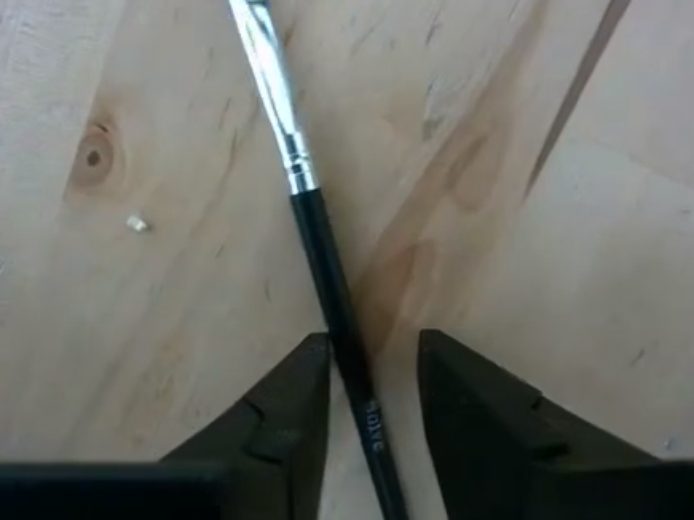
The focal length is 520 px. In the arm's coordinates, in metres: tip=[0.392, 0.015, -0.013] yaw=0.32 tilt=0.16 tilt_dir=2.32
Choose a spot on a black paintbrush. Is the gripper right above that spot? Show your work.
Black paintbrush: pixel (326, 273)
Spot straight below the gripper: (374, 351)
Error right in the image ~ -0.010 m
Error up in the image ~ 0.018 m
Image right, in the arm's axes = (cos(yaw), sin(yaw)) = (cos(0.32), sin(0.32)) = (0.949, 0.315)
Image up, in the arm's axes = (-sin(yaw), cos(yaw)) = (-0.315, 0.949)
Move = error right * image right + error up * image up = -0.010 * (0.949, 0.315) + 0.018 * (-0.315, 0.949) = (-0.015, 0.014) m
New position = tip + move = (0.392, 0.015) + (-0.015, 0.014) = (0.377, 0.029) m
Length of the move = sqrt((-0.015)**2 + 0.014**2) = 0.021 m
Lined up (within 0.02 m)? 0.021 >= 0.02, so no
